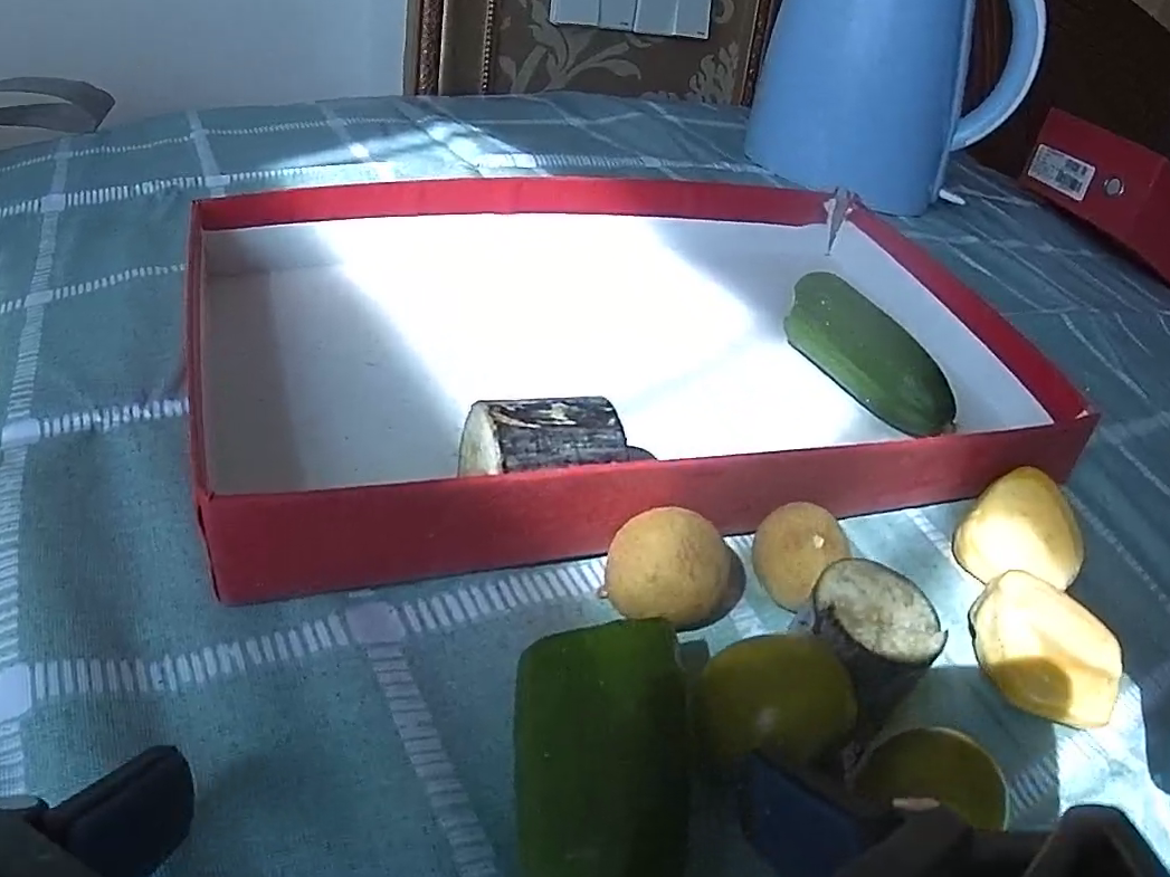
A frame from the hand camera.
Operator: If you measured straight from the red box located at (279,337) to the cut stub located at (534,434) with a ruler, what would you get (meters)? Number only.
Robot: 0.125
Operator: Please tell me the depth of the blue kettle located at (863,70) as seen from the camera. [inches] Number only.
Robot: 17.4
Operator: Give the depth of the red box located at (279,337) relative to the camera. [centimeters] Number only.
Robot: 27.7
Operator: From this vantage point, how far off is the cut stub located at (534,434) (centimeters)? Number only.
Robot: 19.3
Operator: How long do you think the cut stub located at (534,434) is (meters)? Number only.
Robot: 0.040
